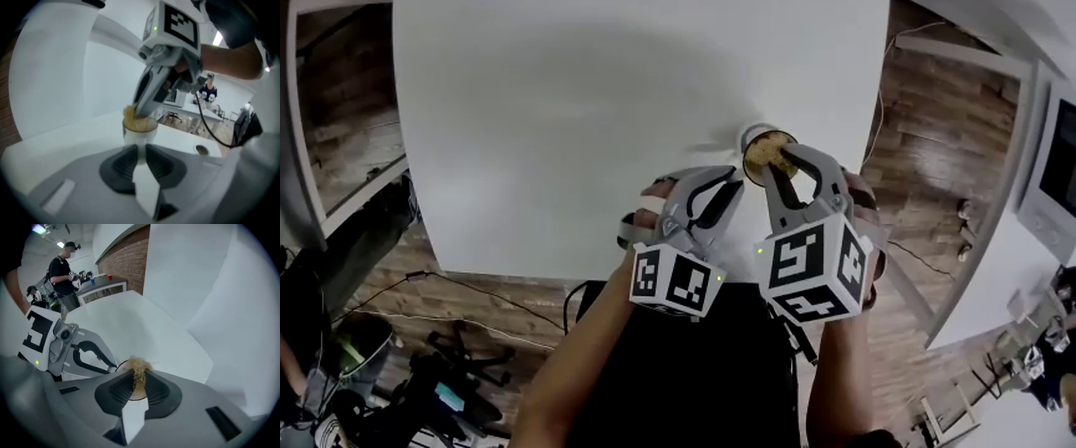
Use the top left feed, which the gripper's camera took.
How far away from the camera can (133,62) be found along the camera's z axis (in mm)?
690

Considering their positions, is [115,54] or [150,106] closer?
[150,106]

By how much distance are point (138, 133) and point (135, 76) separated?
0.824 meters

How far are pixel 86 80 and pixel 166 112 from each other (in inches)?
80.31

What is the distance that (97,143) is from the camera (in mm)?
184

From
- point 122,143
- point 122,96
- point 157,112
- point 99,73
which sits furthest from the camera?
point 157,112

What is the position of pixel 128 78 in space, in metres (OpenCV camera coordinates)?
(-0.137, -0.383, 0.701)

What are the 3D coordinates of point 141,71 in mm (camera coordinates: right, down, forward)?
(16, -578, 844)

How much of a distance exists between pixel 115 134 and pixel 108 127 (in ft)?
0.201

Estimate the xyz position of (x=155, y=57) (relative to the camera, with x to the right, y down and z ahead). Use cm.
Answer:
(2.2, -8.2, 8.2)

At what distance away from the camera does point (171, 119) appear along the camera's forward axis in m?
2.206

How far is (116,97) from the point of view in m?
0.642

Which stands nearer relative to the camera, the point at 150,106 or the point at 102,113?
the point at 150,106

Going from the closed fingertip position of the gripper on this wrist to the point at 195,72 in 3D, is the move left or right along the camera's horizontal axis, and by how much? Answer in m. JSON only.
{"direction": "right", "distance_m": 0.066}

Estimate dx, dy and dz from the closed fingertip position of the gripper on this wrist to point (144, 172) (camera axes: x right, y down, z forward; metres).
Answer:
(0.001, 0.085, 0.010)

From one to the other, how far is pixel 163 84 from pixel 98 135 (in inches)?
10.38

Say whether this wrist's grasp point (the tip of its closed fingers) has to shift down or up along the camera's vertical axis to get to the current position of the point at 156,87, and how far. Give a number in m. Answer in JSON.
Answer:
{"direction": "up", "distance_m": 0.086}

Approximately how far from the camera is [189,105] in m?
0.995

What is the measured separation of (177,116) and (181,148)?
2.334m

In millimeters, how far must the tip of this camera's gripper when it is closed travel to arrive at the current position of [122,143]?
124

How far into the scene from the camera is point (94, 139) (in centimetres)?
19.4

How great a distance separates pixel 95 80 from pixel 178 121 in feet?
8.010

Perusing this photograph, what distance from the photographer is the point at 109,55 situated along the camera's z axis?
1.468ft

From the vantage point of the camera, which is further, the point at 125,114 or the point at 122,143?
the point at 122,143

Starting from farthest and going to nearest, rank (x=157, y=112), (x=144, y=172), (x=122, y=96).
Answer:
(x=157, y=112) > (x=122, y=96) > (x=144, y=172)

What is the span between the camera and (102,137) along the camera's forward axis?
0.210 meters

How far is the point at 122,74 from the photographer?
0.618 meters
